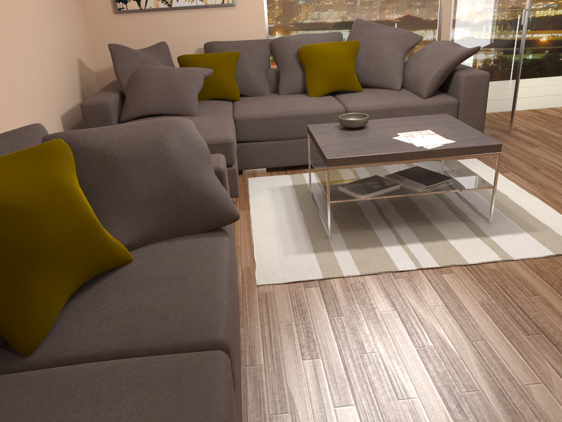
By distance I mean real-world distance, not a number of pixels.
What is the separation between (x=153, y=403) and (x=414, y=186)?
2405mm

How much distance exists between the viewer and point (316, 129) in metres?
3.60

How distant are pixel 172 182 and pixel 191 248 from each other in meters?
0.31

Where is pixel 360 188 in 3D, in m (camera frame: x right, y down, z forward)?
(0.53, -0.15, 3.23)

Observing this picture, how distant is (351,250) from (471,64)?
344 centimetres

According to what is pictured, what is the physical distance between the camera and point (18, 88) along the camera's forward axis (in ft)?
11.3

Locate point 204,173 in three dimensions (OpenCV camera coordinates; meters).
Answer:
(-0.34, -0.17, 2.19)

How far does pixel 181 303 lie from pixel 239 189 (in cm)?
253

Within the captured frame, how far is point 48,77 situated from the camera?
3.99 meters

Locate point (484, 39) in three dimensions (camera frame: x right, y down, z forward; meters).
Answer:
(2.17, -1.82, 5.17)

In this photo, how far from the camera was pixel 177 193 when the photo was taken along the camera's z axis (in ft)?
6.85

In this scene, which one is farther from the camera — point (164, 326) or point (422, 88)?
point (422, 88)

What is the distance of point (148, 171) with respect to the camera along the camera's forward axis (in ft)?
6.78

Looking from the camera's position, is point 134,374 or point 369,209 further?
point 369,209

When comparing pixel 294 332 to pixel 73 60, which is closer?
pixel 294 332

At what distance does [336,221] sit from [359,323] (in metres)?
1.14

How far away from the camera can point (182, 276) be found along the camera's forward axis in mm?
1800

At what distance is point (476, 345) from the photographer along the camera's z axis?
2.19m

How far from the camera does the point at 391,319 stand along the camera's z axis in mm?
2401

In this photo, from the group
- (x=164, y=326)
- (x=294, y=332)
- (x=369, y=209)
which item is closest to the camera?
(x=164, y=326)

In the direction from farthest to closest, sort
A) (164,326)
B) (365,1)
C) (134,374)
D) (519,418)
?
1. (365,1)
2. (519,418)
3. (164,326)
4. (134,374)

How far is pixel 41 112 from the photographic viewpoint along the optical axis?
3.79 meters

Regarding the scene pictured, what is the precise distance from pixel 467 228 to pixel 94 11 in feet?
14.1
